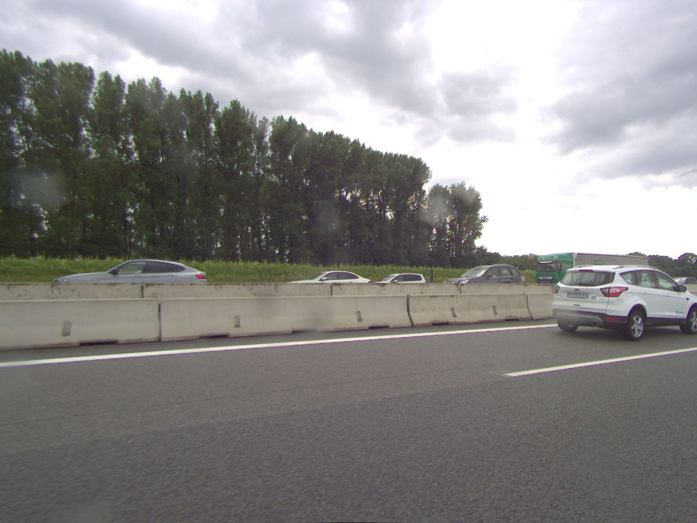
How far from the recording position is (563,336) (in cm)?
878

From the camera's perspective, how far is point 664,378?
231 inches

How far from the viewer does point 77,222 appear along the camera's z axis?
2955 inches

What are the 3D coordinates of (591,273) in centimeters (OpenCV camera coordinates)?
(546, 25, 952)

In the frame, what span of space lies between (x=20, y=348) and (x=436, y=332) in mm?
7860

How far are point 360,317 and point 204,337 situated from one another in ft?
12.3

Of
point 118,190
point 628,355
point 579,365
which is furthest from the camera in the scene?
point 118,190

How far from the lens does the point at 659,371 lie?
20.1 feet

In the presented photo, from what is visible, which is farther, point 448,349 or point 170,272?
point 170,272

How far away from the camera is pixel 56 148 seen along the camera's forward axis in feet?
241

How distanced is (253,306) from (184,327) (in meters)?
1.48

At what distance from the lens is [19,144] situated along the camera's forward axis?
6893 cm

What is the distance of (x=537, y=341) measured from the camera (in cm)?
868

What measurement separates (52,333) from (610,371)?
917 cm

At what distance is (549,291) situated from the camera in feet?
28.5

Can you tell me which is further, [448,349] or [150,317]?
[150,317]

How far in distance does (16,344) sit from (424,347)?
7.03 meters

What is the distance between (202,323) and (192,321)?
20 centimetres

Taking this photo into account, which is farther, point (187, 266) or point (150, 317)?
point (187, 266)

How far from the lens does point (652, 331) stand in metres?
10.1

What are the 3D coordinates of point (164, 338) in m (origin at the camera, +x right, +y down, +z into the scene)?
(-3.52, 1.42, 8.29)

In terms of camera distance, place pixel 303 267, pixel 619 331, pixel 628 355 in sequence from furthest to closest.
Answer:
pixel 303 267, pixel 619 331, pixel 628 355

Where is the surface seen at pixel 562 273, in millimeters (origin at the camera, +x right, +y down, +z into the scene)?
(4421, 251, 8791)
